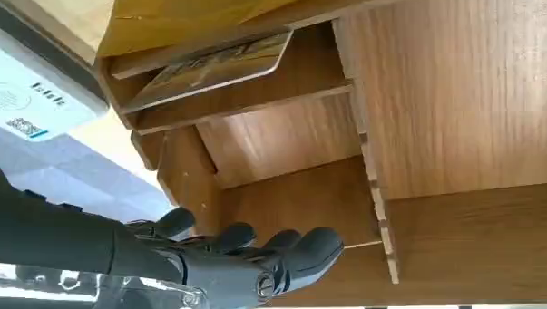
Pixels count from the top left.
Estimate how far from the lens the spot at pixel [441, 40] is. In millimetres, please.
182 mm.
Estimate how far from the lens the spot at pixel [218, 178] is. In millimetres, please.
255 mm.
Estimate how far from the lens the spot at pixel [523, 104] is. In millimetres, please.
198 mm.
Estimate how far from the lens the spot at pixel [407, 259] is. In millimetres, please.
228 mm.
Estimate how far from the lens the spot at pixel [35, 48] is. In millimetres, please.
215 mm.
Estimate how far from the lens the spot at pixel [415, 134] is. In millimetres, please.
216 mm.
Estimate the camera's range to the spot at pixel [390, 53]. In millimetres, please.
188 mm.
